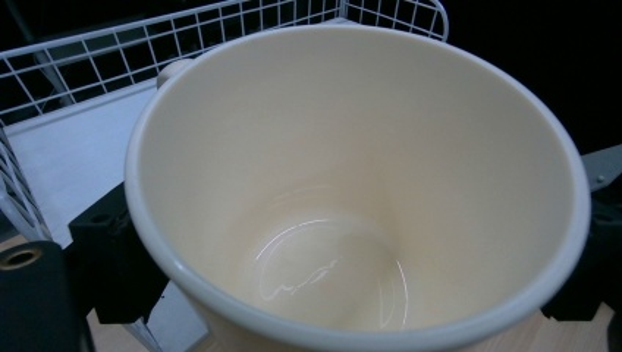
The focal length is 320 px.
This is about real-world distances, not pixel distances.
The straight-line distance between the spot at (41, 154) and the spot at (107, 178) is 2.2 inches.
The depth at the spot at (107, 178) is 9.1 inches.
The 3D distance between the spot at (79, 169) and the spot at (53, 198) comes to 1.1 inches.
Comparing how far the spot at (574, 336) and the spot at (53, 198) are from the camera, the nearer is the spot at (53, 198).
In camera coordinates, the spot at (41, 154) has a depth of 9.3 inches.
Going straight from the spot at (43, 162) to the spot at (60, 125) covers 1.6 inches.
